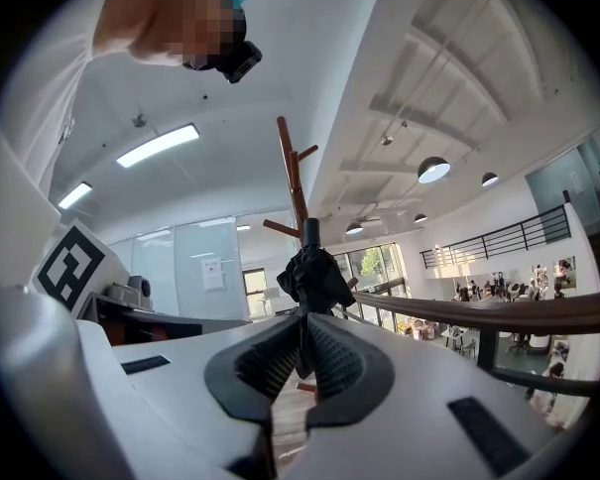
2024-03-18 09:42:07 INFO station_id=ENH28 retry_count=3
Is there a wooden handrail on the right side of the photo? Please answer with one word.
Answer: Yes
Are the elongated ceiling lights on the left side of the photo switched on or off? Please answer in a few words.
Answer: They are switched on.
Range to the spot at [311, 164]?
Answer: Roughly 1.63 metres.
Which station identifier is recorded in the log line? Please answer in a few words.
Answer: ENH28
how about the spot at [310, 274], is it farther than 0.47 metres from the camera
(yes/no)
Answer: No.
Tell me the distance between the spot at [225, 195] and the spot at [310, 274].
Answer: Roughly 2.79 metres.
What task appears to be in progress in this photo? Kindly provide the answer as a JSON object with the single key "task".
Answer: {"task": "using a gripper at a wooden coat rack with pegs"}
